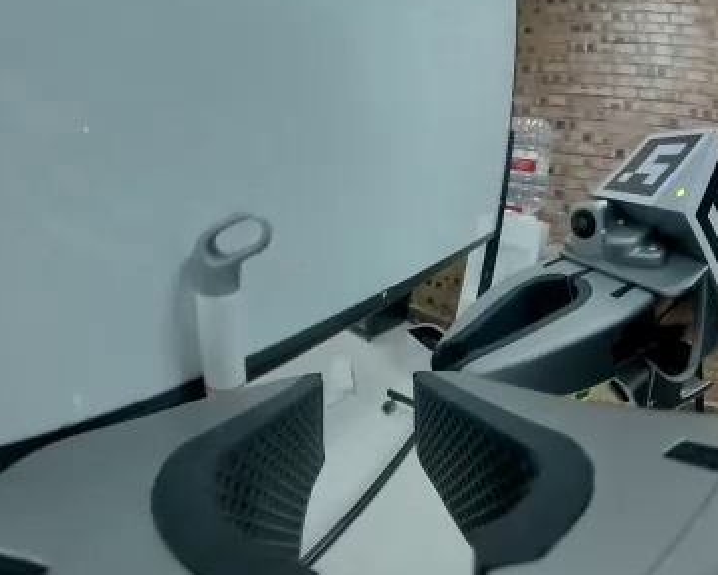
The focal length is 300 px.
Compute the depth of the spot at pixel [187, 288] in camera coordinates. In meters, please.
From the viewpoint of this photo, the spot at pixel [187, 288] is 0.134 meters away.
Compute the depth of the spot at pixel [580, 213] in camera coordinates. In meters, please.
From the viewpoint of this photo, the spot at pixel [580, 213] is 0.155 meters away.
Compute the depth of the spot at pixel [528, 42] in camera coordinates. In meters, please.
From the viewpoint of this photo, the spot at pixel [528, 42] is 1.108 meters away.
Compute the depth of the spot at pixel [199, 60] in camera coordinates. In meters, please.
From the viewpoint of this photo, the spot at pixel [199, 60] is 0.095 meters away.
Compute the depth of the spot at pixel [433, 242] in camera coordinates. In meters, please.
From the viewpoint of this photo, the spot at pixel [433, 242] is 0.388 meters away.
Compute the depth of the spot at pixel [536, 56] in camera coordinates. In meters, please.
From the viewpoint of this photo, the spot at pixel [536, 56] is 1.111 meters away.
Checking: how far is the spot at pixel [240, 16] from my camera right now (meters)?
The spot at pixel [240, 16] has a depth from the camera of 0.099 meters.
